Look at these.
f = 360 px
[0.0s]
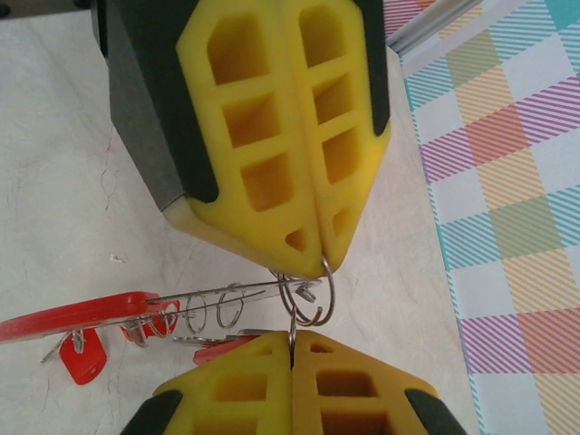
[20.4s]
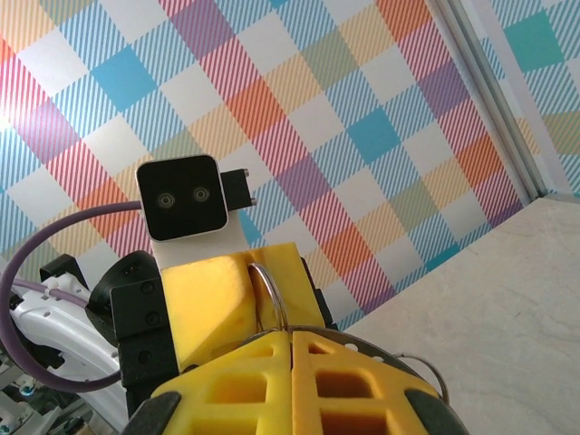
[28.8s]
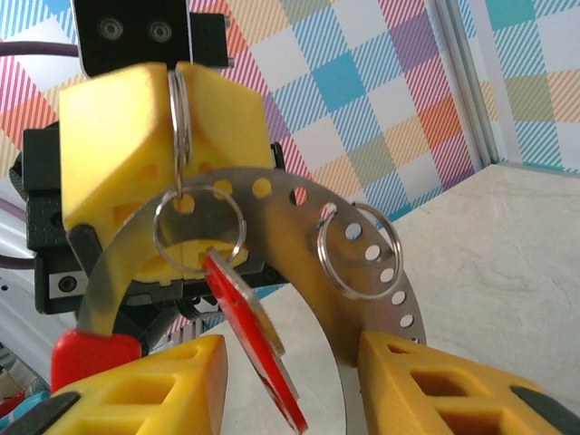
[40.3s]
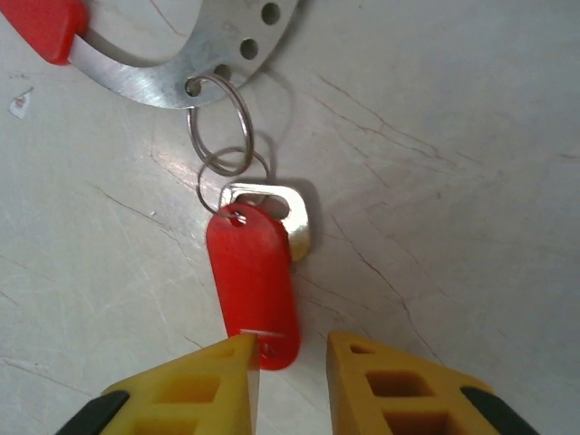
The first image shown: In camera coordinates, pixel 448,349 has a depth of 54.4 cm.
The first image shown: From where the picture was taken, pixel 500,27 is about 66.1 cm away.
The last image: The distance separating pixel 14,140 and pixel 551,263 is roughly 14.6 cm.
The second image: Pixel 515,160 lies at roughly 75.8 cm from the camera.
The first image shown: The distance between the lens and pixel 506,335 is 56.6 cm.
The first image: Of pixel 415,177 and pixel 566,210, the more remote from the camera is pixel 415,177.
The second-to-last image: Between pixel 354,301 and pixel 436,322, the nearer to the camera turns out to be pixel 354,301.
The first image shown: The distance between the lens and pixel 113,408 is 23.2 cm.
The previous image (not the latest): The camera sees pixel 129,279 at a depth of 8.4 cm.
